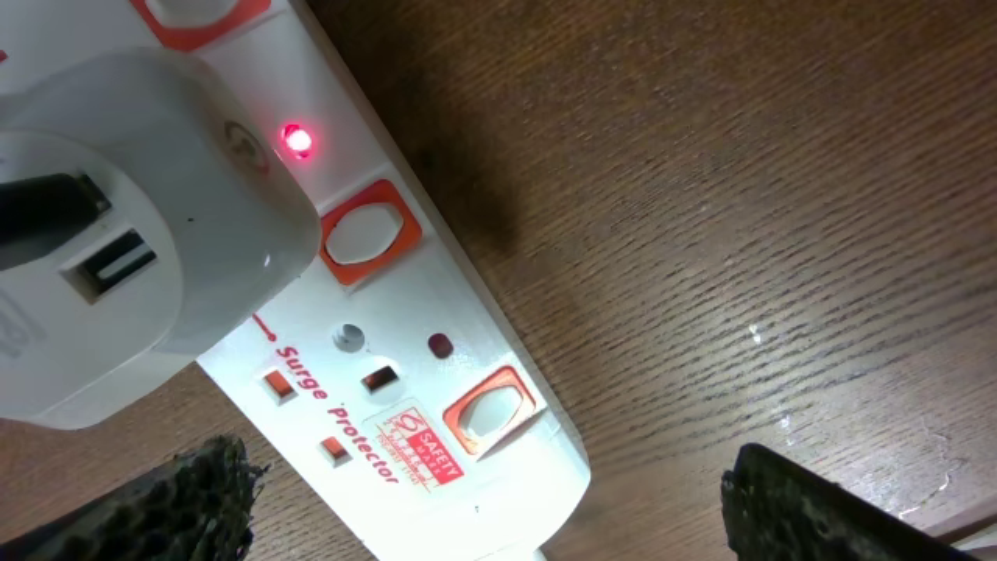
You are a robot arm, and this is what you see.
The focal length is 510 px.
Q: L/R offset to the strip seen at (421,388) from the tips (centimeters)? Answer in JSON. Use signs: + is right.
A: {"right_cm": -1.8}
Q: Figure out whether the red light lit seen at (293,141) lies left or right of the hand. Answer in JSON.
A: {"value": "left"}
